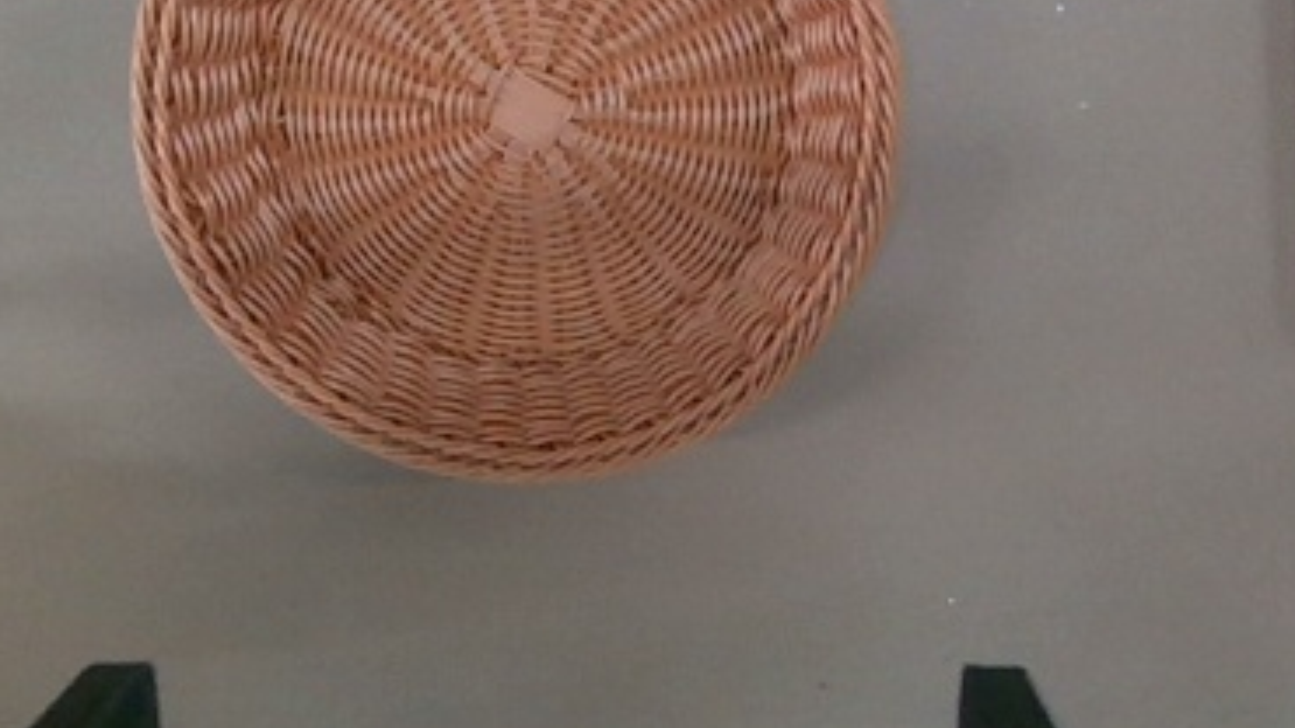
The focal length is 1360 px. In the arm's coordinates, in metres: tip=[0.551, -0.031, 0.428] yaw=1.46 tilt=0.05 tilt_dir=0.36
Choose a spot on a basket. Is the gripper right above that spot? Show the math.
Basket: at (516, 43)
Going straight down, the gripper lands at: (614, 174)
Offset right in the image: about -0.039 m
Offset up in the image: about 0.055 m
Image right, in the arm's axes = (cos(yaw), sin(yaw)) = (cos(1.46), sin(1.46)) = (0.111, 0.994)
Image up, in the arm's axes = (-sin(yaw), cos(yaw)) = (-0.994, 0.111)
Move = offset right * image right + offset up * image up = -0.039 * (0.111, 0.994) + 0.055 * (-0.994, 0.111) = (-0.059, -0.033) m
Target = tip + move = (0.551, -0.031) + (-0.059, -0.033) = (0.492, -0.064) m
Length of the move = sqrt((-0.059)^2 + (-0.033)^2) = 0.068 m
Lined up (within 0.02 m)? 0.068 >= 0.02, so no
